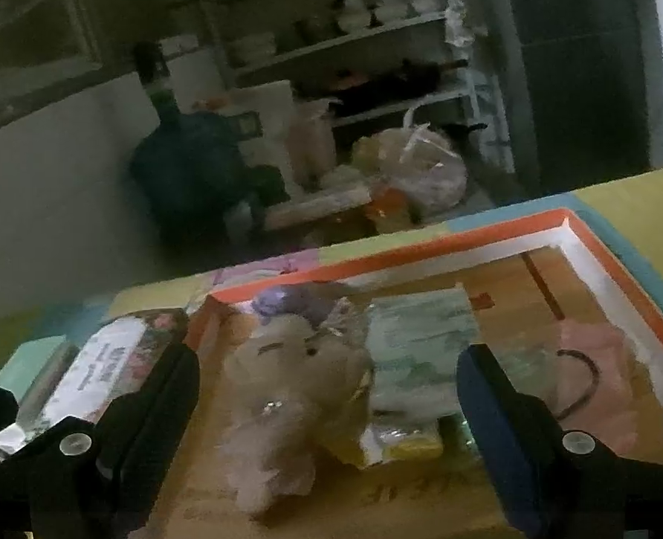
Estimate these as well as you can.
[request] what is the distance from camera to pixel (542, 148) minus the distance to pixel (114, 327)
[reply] about 1.41 metres
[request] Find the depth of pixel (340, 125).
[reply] about 1.87 metres
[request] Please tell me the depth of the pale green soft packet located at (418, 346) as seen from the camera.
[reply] about 0.21 metres
